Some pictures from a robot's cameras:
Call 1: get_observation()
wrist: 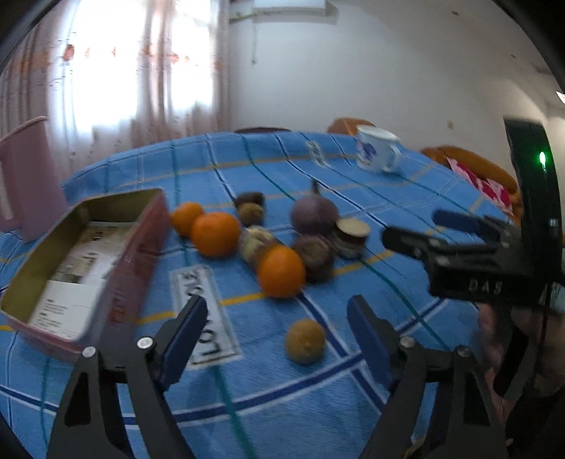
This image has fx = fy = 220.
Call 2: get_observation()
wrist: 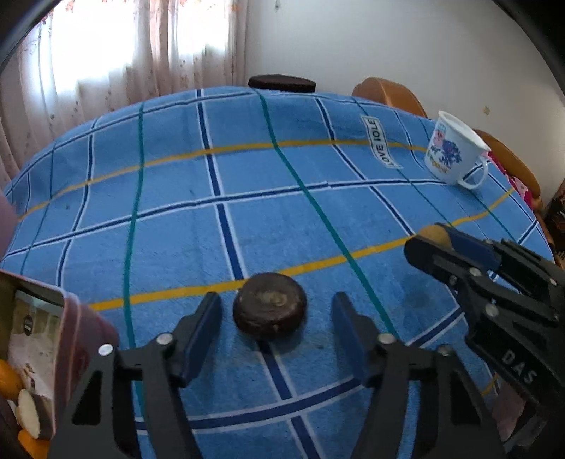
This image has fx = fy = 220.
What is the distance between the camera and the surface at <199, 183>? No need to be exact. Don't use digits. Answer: nineteen centimetres
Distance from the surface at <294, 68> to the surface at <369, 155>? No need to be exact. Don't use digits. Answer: two hundred twenty-three centimetres
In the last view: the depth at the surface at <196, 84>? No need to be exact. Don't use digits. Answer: one hundred twenty-four centimetres
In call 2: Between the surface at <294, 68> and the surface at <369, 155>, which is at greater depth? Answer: the surface at <294, 68>
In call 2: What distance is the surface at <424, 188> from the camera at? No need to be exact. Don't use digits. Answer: twenty-three centimetres
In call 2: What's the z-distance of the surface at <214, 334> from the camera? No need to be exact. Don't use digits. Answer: ten centimetres
